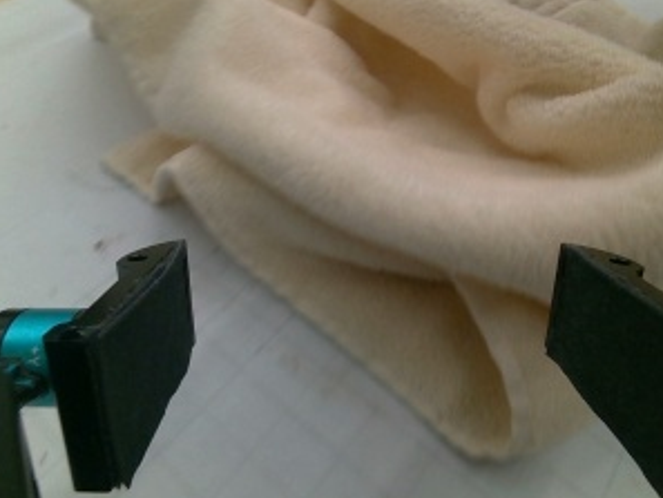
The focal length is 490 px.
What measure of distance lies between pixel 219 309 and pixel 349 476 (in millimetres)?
79

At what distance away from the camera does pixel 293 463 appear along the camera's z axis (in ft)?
0.52

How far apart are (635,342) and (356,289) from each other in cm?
12.4

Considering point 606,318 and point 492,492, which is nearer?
point 606,318

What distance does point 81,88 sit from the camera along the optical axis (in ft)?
0.92

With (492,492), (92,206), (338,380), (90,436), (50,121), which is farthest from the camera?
(50,121)

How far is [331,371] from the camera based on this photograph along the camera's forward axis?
17.8 cm

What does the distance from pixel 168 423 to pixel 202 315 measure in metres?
0.04

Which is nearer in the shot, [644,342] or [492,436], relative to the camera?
[644,342]

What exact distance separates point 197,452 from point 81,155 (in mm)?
166

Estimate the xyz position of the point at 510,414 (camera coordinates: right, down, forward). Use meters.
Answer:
(0.061, 0.056, 0.166)

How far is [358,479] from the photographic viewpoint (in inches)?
6.16

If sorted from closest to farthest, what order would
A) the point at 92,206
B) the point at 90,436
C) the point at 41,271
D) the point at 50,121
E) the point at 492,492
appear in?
the point at 90,436 < the point at 492,492 < the point at 41,271 < the point at 92,206 < the point at 50,121

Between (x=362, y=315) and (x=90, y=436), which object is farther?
(x=362, y=315)

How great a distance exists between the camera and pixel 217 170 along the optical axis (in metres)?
0.20

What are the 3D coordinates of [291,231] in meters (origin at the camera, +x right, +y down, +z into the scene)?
(-0.016, -0.007, 0.193)

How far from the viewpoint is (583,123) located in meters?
0.17

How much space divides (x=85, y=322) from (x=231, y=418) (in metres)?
0.11

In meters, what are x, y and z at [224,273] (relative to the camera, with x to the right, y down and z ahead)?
(-0.045, 0.010, 0.203)

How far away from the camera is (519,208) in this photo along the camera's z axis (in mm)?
141

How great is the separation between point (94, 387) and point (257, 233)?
0.448 feet

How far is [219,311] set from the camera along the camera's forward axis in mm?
192

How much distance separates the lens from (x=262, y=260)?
7.91 inches
